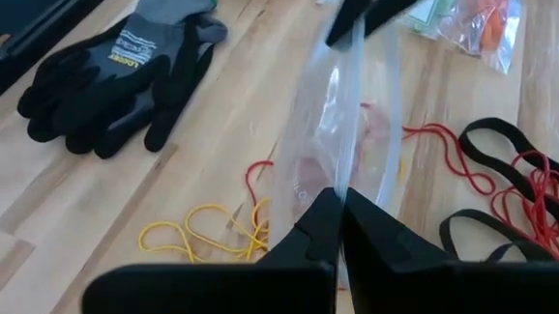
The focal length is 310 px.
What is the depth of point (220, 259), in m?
0.247
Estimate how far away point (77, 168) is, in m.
0.278
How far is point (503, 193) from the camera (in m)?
0.279
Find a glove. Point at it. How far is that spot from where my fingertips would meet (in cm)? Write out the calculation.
Where the fingertips would meet: at (340, 204), depth ≈ 11.0 cm
Glove: at (114, 84), depth ≈ 29.6 cm
Forward = object depth − fingertip depth = 29.6 − 11.0 = 18.6 cm
Right of the fingertips ≈ -19.8 cm
Down from the fingertips ≈ -8.1 cm
Distance = √(forward² + right² + down²) = √(18.6² + (-19.8)² + (-8.1)²) = 28.3 cm
